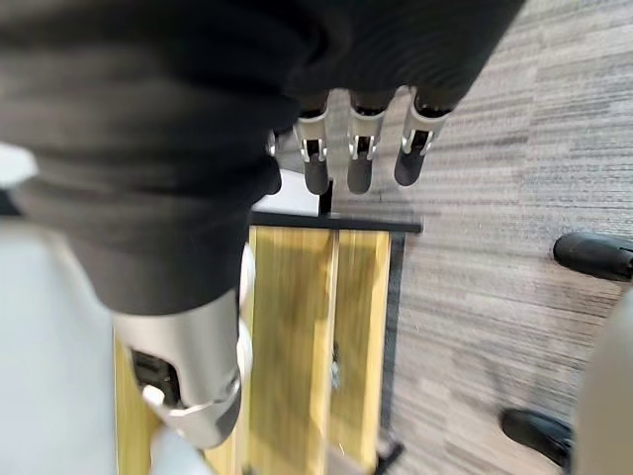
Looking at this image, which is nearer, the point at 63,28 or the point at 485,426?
the point at 63,28

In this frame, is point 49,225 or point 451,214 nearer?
point 49,225

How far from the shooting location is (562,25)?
19.66 inches

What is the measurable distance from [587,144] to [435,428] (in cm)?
59.6

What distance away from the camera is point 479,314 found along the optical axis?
60.0 cm

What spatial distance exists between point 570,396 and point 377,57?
68.1 cm

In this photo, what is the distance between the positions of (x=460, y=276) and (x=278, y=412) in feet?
1.43

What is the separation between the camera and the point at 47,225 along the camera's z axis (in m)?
0.05

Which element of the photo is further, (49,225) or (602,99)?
(602,99)

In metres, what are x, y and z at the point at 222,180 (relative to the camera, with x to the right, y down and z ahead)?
(-0.014, -0.013, 0.055)

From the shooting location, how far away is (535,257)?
539 millimetres

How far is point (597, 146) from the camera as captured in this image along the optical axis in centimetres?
48.0

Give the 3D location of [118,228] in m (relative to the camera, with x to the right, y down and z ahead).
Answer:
(-0.030, -0.004, 0.051)

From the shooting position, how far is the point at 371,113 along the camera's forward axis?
0.13 m

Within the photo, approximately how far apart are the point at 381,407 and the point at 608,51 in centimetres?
78.8

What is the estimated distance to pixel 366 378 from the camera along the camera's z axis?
0.66 m

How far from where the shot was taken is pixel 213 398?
0.256ft

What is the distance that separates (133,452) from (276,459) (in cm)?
24.0

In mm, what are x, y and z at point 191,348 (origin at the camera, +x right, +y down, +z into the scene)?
(-23, 21, 66)

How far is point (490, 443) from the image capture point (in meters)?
0.59

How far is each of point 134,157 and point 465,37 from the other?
0.07m

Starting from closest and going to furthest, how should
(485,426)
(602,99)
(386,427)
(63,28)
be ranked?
(63,28) < (602,99) < (485,426) < (386,427)

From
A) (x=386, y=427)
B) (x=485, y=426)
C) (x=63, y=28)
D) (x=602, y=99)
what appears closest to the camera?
(x=63, y=28)
